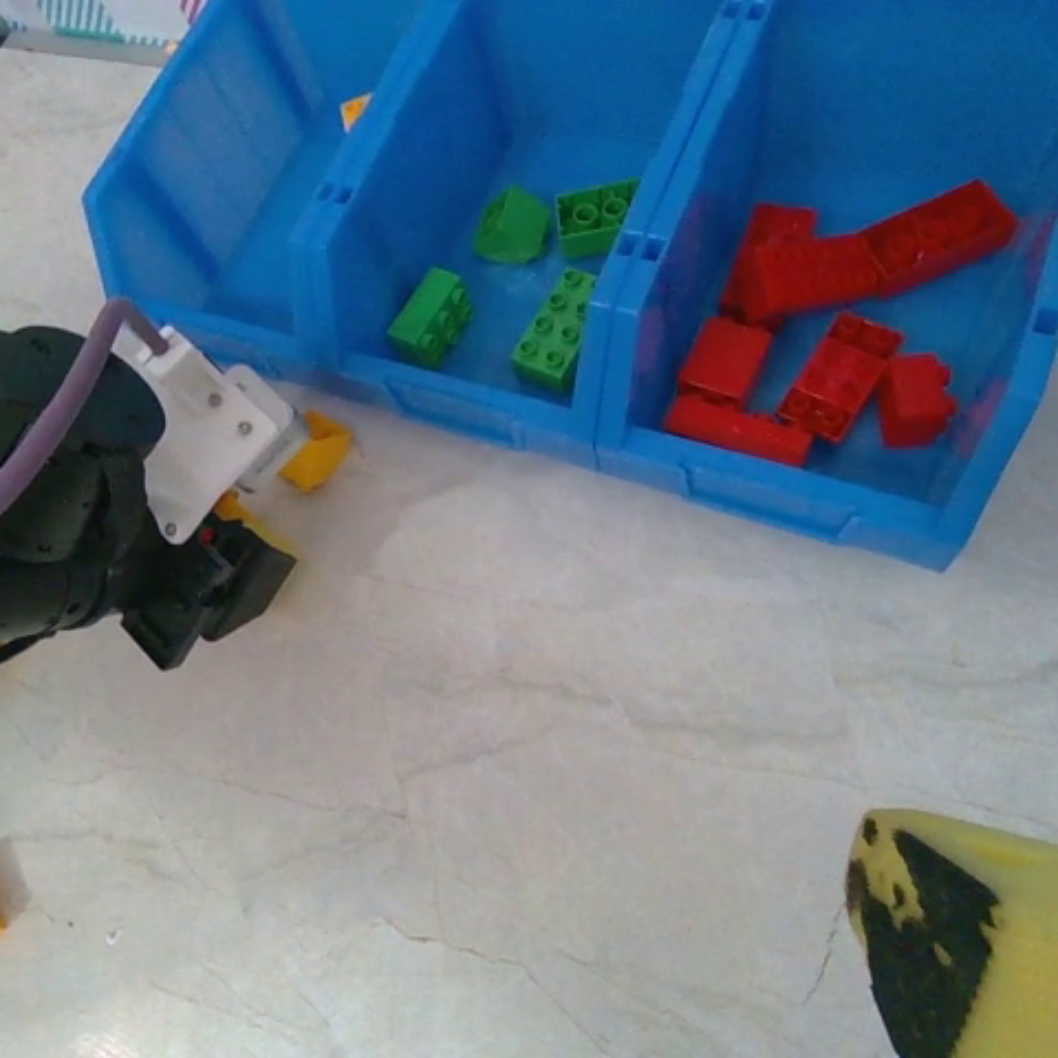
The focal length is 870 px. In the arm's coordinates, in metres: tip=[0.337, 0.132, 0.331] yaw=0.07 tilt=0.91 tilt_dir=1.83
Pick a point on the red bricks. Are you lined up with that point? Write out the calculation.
Red bricks: pixel (814, 274)
Where the gripper would land, going straight down: (590, 909)
Offset right in the image ≈ 0.136 m
Offset up in the image ≈ 0.277 m
Image right, in the arm's axes = (cos(yaw), sin(yaw)) = (cos(0.07), sin(0.07)) = (0.998, 0.070)
Image up, in the arm's axes = (-sin(yaw), cos(yaw)) = (-0.070, 0.998)
Move = offset right × image right + offset up × image up = 0.136 × (0.998, 0.070) + 0.277 × (-0.070, 0.998) = (0.116, 0.286) m
Goal = tip + move = (0.337, 0.132) + (0.116, 0.286) = (0.453, 0.418) m
Distance to move = √(0.116² + 0.286²) = 0.309 m
Lined up (within 0.02 m)? 0.309 ≥ 0.02, so no
